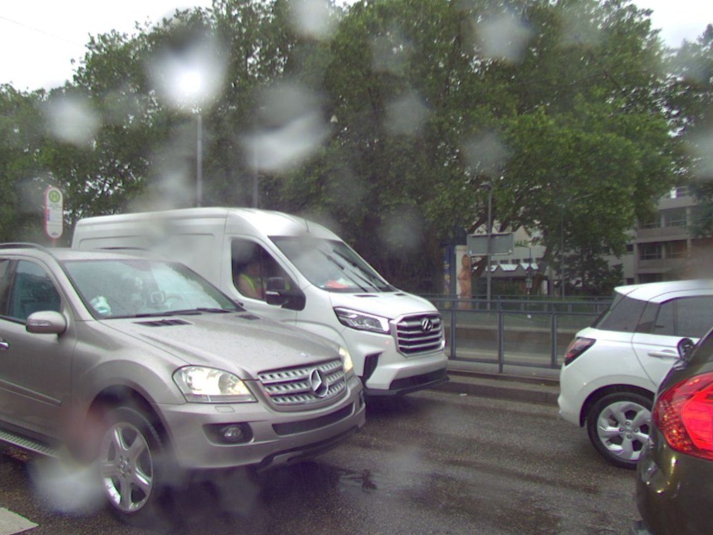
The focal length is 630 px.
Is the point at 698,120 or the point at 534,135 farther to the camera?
the point at 698,120

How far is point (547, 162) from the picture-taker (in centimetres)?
3077

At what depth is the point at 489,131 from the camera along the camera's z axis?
33.5 m

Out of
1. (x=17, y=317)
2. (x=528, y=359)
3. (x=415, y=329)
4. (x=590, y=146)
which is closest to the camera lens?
(x=17, y=317)

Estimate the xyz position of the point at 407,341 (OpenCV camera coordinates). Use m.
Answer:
(0.52, 0.77, 6.91)

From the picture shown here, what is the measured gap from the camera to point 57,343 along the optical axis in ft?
13.3

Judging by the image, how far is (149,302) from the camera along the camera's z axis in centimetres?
477

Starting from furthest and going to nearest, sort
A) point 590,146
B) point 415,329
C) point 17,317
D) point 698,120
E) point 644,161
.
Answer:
point 698,120
point 644,161
point 590,146
point 415,329
point 17,317

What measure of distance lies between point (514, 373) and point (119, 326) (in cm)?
626

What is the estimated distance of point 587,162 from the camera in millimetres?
32721

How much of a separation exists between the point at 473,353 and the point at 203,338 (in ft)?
26.3

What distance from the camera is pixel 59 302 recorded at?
164 inches

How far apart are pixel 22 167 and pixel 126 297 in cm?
4891

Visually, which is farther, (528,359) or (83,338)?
(528,359)

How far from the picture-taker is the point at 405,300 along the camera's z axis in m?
7.20

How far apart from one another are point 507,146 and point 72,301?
105ft

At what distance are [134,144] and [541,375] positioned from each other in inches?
1758

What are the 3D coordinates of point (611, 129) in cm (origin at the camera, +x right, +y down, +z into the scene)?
(1222, -654, 3282)

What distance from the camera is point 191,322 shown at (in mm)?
4078

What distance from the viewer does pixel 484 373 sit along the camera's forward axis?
29.6 ft

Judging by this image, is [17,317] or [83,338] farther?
[17,317]

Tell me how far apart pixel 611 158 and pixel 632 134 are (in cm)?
334

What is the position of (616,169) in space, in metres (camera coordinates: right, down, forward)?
(11.49, -4.30, 30.36)
